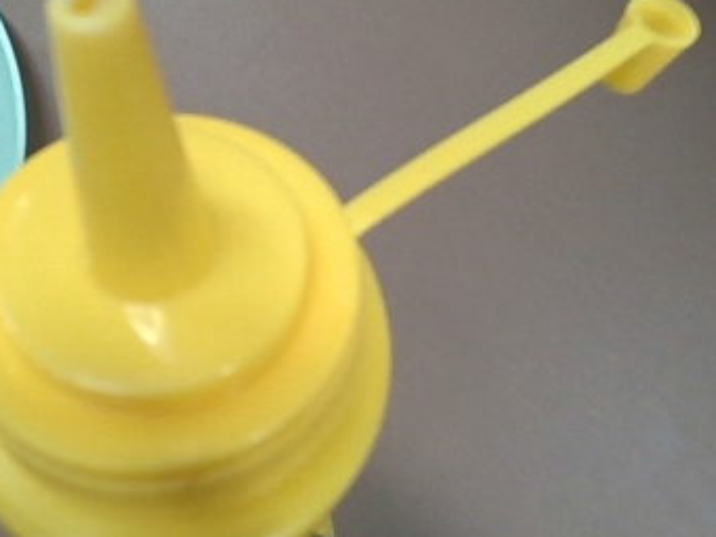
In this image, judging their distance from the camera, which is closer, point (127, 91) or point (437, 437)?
point (127, 91)

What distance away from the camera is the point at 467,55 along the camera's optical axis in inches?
13.29

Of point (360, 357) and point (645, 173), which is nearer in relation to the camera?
point (360, 357)

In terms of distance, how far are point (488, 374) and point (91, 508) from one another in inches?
11.04

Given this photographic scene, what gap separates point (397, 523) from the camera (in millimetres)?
343

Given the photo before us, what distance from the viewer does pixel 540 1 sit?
1.116ft

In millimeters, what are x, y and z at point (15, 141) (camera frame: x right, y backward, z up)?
(-129, -293, 48)

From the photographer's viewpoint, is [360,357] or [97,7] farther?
[360,357]

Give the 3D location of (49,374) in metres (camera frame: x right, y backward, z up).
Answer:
(-0.027, -0.070, -0.009)

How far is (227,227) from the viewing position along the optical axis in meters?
0.076

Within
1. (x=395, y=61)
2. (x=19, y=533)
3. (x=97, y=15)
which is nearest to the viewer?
(x=97, y=15)

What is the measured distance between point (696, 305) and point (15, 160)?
0.280 meters

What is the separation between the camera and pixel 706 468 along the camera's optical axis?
358 mm

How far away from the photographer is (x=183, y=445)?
72 millimetres

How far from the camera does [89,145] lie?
6.2 centimetres

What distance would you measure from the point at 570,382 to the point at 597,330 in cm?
2.4

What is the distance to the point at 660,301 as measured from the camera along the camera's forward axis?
352mm

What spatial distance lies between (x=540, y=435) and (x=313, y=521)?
275 millimetres

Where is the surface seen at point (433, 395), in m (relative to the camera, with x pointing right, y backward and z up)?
(0.030, -0.342, -0.051)

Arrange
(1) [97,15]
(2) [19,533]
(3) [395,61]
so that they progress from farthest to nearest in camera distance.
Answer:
(3) [395,61] > (2) [19,533] > (1) [97,15]

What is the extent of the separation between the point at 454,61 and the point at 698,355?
158mm

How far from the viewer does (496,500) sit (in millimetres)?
347

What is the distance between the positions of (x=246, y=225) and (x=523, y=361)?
28.3cm
